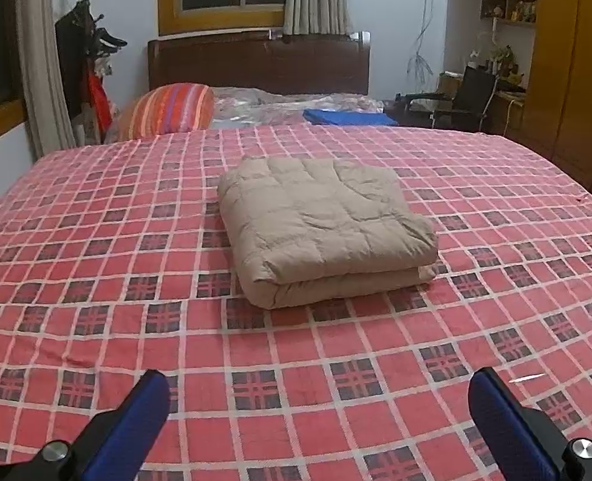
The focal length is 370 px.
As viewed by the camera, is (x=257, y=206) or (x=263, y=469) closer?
(x=263, y=469)

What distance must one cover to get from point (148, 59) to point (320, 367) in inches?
124.11

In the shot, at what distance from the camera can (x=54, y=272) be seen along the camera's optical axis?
478mm

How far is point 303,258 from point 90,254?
0.35 m

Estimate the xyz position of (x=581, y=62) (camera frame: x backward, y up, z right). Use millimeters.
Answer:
(-1343, 968, 1452)

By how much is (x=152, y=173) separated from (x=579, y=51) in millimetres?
2052

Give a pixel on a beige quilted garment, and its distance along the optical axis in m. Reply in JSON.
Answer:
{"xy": [324, 228], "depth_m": 0.409}

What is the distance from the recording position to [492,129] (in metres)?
2.25

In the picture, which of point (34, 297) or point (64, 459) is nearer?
point (64, 459)

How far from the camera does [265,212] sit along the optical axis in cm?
43.8

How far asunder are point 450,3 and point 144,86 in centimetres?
272.5

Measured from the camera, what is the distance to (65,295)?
0.43 metres

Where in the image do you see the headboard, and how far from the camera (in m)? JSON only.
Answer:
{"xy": [258, 64], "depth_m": 2.776}

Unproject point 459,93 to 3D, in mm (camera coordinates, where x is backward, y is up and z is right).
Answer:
(-2427, 1117, 1192)

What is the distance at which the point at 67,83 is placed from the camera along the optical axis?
204.0 centimetres

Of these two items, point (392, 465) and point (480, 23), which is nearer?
point (392, 465)

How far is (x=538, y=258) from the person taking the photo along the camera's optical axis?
0.50 meters

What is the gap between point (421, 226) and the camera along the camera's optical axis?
1.377 ft

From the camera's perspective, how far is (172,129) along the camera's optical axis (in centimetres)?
161.8

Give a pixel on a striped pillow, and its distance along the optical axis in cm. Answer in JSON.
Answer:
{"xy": [170, 109], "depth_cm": 166.5}
